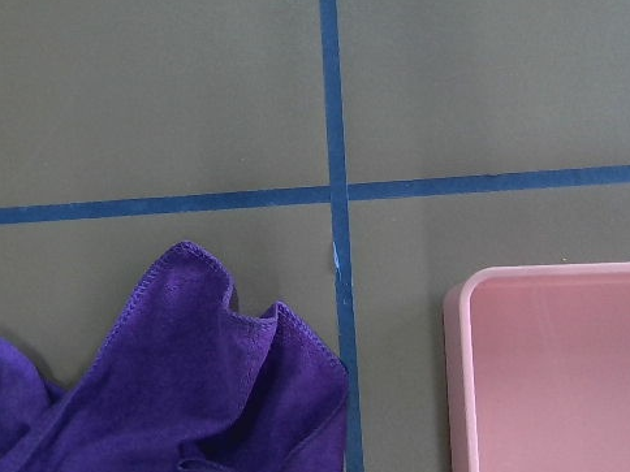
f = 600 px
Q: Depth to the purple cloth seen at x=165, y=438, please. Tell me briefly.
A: It's about 33 centimeters away.
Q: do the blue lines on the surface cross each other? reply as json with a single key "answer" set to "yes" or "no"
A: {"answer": "yes"}
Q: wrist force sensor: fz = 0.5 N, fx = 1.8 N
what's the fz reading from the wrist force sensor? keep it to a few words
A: 0.5 N
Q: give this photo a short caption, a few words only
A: purple cloth and pink bin on a gray surface
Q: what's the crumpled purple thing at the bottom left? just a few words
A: a piece of cloth
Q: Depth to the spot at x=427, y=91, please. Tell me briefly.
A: 36 centimeters, roughly.
